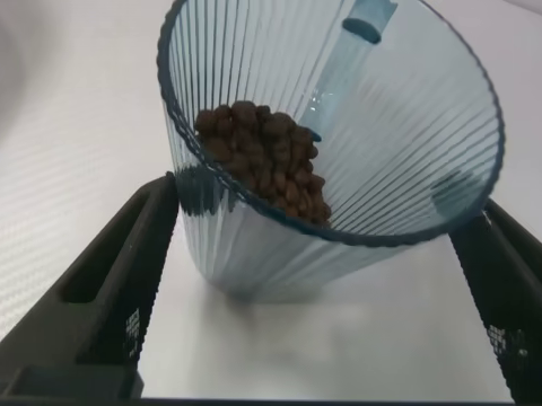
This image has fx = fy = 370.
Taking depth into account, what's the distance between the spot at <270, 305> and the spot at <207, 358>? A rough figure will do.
35mm.

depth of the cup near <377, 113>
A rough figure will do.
131mm.

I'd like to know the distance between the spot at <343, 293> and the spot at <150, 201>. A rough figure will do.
109mm.

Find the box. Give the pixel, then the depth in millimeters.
Not in frame.

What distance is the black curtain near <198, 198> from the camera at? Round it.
Not in view.

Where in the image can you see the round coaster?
Not in this picture.

